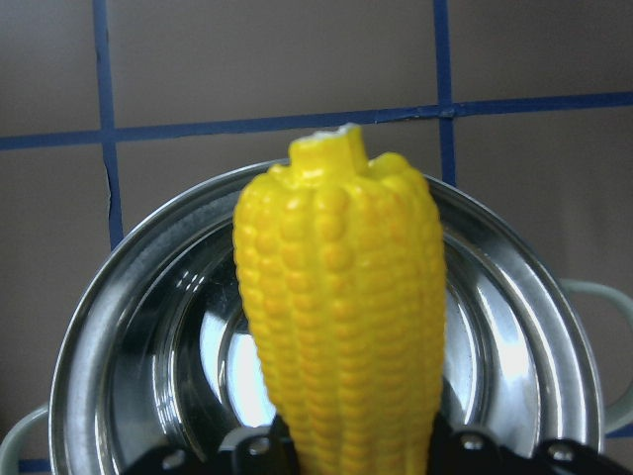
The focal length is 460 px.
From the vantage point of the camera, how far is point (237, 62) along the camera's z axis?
0.33 m

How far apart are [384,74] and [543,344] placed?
8.20 inches

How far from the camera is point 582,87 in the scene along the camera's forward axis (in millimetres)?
325

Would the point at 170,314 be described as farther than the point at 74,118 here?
No

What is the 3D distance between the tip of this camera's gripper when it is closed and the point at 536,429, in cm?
11.7

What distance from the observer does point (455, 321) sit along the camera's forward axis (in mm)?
263

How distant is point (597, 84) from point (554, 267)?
13.4 cm

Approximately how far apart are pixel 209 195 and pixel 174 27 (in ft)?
0.61

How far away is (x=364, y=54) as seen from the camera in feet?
1.07

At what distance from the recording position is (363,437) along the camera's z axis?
0.369ft

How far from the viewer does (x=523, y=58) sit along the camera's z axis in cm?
32.5

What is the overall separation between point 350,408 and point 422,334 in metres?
0.02

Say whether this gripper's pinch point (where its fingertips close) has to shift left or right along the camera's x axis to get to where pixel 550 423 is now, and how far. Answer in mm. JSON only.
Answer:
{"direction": "right", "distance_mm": 97}

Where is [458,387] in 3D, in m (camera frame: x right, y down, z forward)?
(0.081, 0.086, 0.265)

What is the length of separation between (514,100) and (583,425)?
0.22m

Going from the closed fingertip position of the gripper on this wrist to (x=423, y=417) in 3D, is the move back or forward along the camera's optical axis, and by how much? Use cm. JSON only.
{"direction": "back", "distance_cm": 4.1}

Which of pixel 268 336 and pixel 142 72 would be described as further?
pixel 142 72

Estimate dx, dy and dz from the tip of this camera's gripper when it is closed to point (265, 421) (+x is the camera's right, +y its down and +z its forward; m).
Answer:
(-0.045, 0.058, 0.132)

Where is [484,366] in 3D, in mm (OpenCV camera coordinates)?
(92, 70, 253)

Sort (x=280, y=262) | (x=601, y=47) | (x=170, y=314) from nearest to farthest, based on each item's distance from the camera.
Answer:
(x=280, y=262), (x=170, y=314), (x=601, y=47)

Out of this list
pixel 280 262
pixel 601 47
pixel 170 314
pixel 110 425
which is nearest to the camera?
pixel 280 262

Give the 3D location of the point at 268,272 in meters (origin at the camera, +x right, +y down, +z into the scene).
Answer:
(-0.011, 0.007, 0.101)

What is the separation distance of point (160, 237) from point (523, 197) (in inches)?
9.80

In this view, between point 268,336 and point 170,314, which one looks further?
point 170,314

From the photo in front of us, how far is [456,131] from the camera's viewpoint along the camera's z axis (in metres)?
0.33

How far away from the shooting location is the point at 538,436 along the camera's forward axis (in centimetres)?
22.0

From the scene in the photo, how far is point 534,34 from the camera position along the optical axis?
0.33 meters
